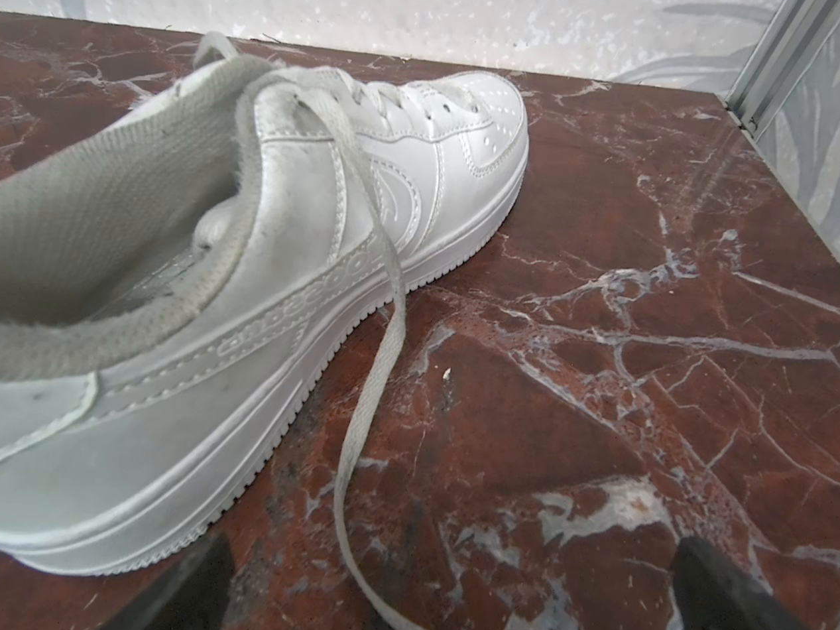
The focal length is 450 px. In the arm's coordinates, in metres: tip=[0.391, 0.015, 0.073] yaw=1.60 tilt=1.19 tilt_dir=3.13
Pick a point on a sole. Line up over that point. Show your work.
Sole: pixel (172, 511)
Where the gripper would land: (420, 613)
Offset right in the image ~ -0.075 m
Offset up in the image ~ 0.018 m
Image right, in the arm's axes = (cos(yaw), sin(yaw)) = (cos(1.60), sin(1.60)) = (-0.029, 1.000)
Image up, in the arm's axes = (-sin(yaw), cos(yaw)) = (-1.000, -0.029)
Move = offset right * image right + offset up * image up = -0.075 * (-0.029, 1.000) + 0.018 * (-1.000, -0.029) = (-0.016, -0.076) m
New position = tip + move = (0.391, 0.015) + (-0.016, -0.076) = (0.375, -0.061) m
Length of the move = sqrt((-0.016)**2 + (-0.076)**2) = 0.078 m
Lined up before the move (within 0.02 m)? 0.078 >= 0.02, so no
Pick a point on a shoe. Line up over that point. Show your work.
Shoe: pixel (88, 326)
Where the gripper would land: (420, 613)
Offset right in the image ~ -0.073 m
Offset up in the image ~ 0.031 m
Image right, in the arm's axes = (cos(yaw), sin(yaw)) = (cos(1.60), sin(1.60)) = (-0.029, 1.000)
Image up, in the arm's axes = (-sin(yaw), cos(yaw)) = (-1.000, -0.029)
Move = offset right * image right + offset up * image up = -0.073 * (-0.029, 1.000) + 0.031 * (-1.000, -0.029) = (-0.029, -0.074) m
New position = tip + move = (0.391, 0.015) + (-0.029, -0.074) = (0.362, -0.059) m
Length of the move = sqrt((-0.029)**2 + (-0.074)**2) = 0.079 m
Lined up before the move (within 0.02 m)? 0.079 >= 0.02, so no
